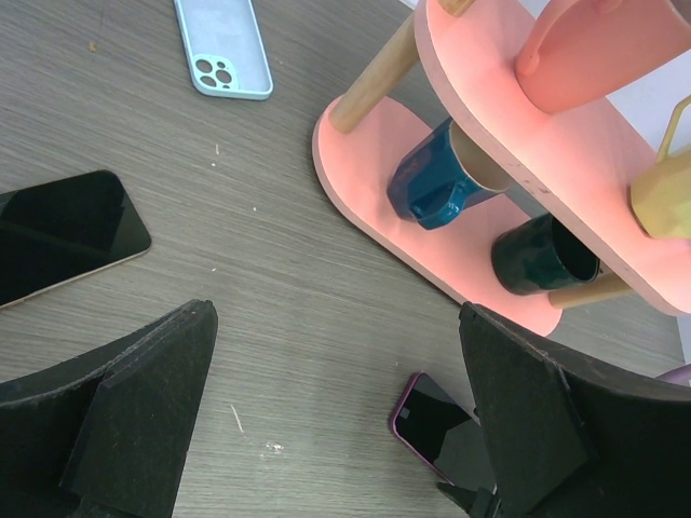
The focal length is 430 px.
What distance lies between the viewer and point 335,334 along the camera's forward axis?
0.404 meters

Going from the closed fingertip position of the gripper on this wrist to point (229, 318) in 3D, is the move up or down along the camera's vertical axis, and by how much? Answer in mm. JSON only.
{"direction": "down", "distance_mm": 30}

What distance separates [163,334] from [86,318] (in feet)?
0.803

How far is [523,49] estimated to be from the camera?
12.53 inches

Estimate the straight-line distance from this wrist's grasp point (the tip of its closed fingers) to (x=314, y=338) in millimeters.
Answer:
250

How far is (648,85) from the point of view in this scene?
72.3cm

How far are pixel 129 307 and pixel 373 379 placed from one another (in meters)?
0.226

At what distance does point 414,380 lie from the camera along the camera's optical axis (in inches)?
16.98

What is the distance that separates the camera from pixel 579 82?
1.008ft

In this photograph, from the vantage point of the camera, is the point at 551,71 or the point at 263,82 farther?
the point at 263,82

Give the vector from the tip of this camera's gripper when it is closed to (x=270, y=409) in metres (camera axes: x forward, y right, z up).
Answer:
(0.204, -0.060, -0.106)

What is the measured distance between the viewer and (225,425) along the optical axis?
1.090ft

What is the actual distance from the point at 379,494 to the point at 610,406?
364 mm

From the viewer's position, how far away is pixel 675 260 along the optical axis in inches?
15.15

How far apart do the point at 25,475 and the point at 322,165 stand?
384 millimetres

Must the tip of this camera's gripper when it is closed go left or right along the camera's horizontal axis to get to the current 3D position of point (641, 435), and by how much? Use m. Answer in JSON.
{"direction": "right", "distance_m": 0.046}

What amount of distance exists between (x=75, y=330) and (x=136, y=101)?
0.670 feet

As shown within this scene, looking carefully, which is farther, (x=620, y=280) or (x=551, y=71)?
(x=620, y=280)

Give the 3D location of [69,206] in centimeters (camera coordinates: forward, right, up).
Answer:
(31.8, -21.0, 4.1)

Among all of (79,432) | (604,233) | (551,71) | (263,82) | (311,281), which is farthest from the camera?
(263,82)

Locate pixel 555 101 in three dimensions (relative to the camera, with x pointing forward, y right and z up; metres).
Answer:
(0.328, 0.163, 0.125)

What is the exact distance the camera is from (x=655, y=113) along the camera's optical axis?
30.56 inches

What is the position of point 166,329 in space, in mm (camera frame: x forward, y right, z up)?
(113, -48, -18)

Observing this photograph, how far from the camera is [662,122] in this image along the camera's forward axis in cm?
79.3

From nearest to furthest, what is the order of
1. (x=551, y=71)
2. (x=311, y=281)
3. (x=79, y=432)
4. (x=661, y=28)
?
1. (x=79, y=432)
2. (x=661, y=28)
3. (x=551, y=71)
4. (x=311, y=281)

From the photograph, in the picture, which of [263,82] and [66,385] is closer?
[66,385]

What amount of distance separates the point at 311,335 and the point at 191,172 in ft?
0.601
